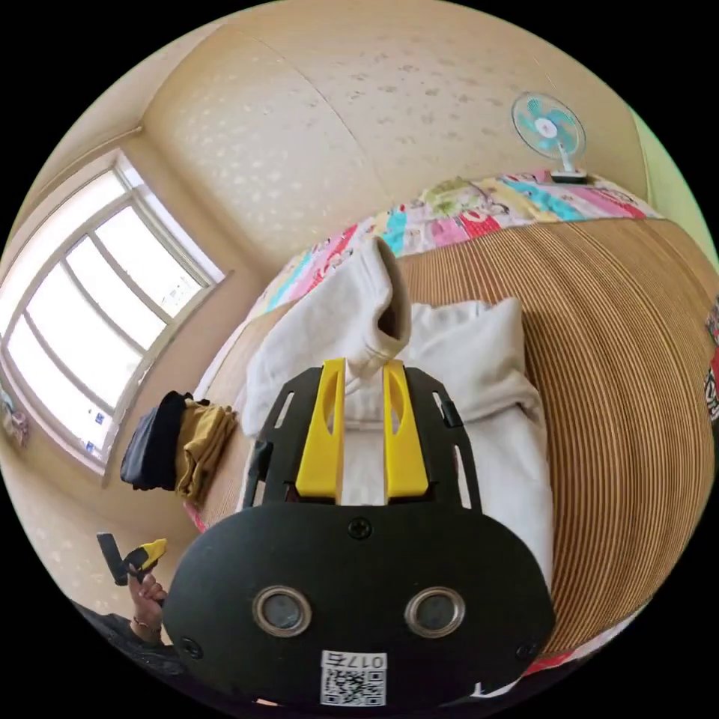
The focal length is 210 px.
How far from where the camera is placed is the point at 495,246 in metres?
0.397

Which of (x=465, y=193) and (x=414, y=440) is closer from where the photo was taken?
(x=414, y=440)

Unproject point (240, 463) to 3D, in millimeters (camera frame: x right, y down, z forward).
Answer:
(-251, 211, 388)

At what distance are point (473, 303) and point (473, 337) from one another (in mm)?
89

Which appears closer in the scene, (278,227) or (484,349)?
(484,349)

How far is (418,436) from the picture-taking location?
7.5 cm

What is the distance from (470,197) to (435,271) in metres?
0.581

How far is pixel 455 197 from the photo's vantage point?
671 mm

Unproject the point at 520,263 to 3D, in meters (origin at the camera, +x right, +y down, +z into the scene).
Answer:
(0.341, -0.214, 0.325)

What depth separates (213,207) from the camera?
46.54 inches

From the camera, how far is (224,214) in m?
1.231

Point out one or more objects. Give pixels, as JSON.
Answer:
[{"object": "ribbed straw mat", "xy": [622, 359]}, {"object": "sleeve cuff", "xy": [377, 330]}]

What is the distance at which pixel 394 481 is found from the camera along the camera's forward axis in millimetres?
61

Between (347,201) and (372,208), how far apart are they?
16.0cm

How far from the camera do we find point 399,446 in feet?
0.234

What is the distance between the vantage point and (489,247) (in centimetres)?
40.6

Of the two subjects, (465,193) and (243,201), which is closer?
(465,193)

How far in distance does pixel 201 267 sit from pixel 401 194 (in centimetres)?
160.0
